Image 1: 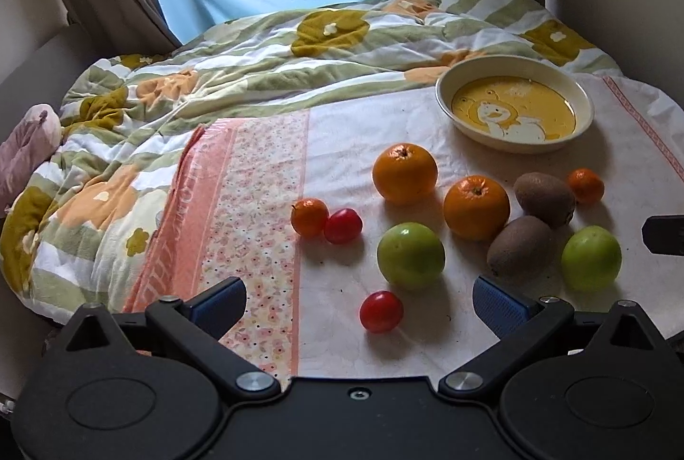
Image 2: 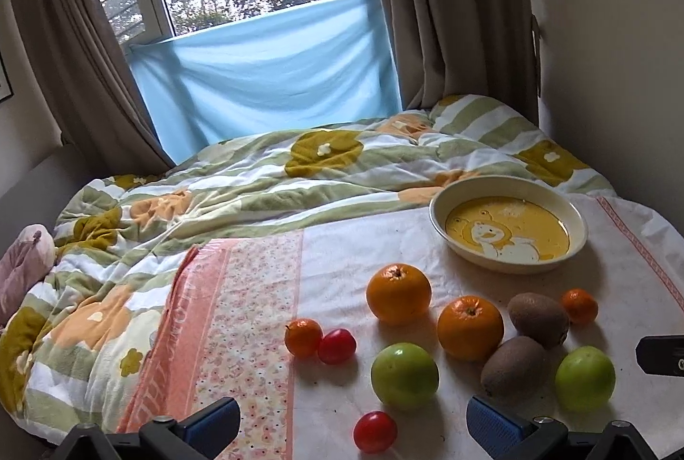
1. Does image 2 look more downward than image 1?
no
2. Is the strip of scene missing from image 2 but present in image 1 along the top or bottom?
bottom
